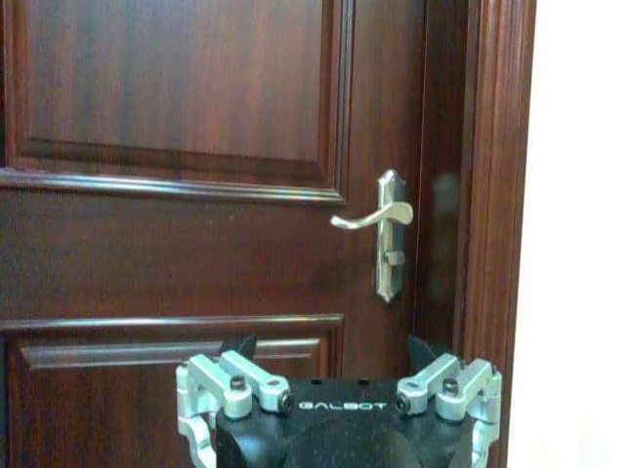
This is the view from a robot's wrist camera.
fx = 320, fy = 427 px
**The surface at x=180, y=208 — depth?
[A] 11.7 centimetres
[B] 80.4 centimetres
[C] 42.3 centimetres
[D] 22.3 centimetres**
C

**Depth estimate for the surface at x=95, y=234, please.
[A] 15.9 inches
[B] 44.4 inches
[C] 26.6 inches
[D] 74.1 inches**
A

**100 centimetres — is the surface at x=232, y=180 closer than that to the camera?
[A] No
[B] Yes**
B

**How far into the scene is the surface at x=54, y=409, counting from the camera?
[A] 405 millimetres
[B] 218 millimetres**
A

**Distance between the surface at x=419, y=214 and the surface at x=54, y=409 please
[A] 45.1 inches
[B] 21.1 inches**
B

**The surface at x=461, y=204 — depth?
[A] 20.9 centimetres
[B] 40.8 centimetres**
B

